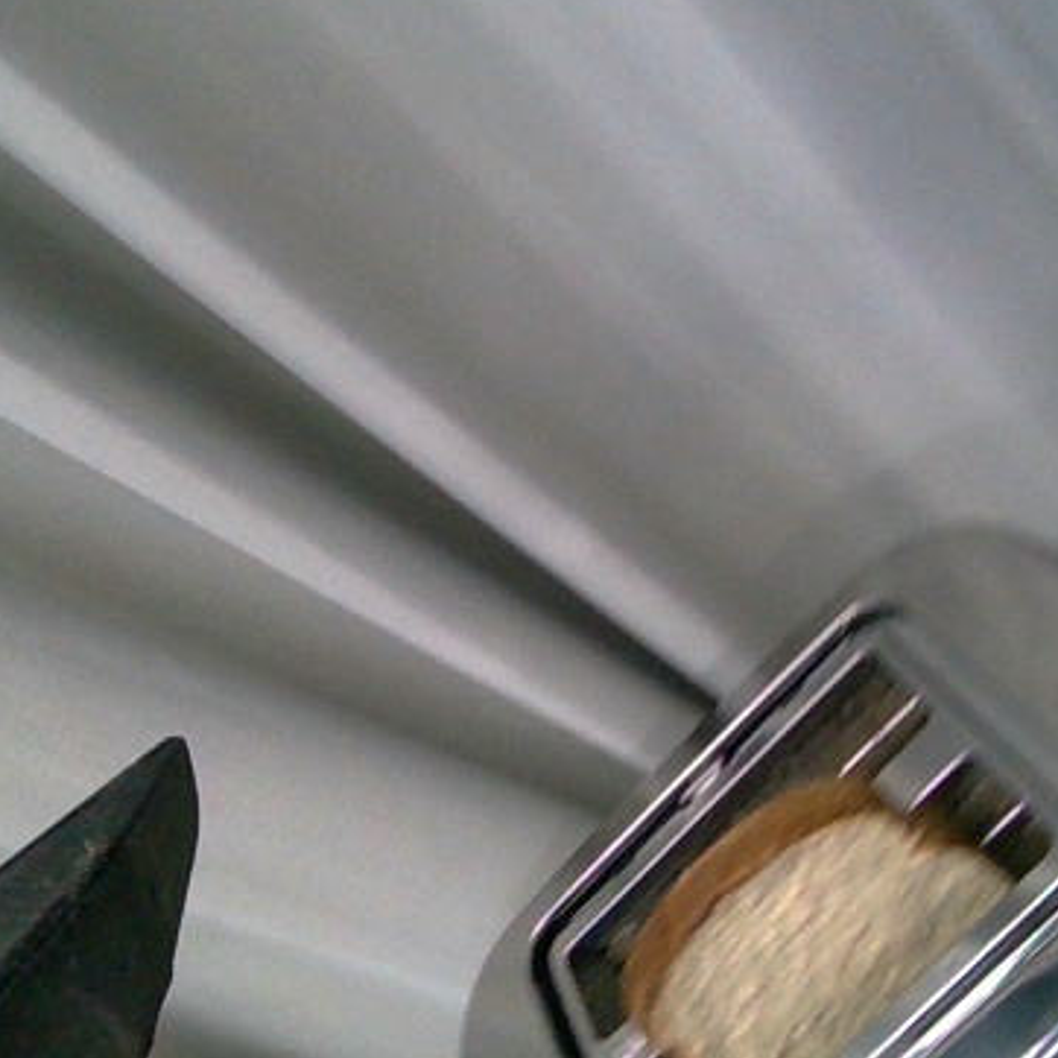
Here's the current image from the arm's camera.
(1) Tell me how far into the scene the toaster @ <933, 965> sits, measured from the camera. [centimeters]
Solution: 28.6 cm
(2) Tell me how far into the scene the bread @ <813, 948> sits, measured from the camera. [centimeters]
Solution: 30.3 cm
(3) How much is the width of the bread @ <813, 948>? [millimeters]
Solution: 60 mm
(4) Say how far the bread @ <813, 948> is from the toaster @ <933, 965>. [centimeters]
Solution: 3.1 cm
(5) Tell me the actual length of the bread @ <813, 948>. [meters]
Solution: 0.100 m
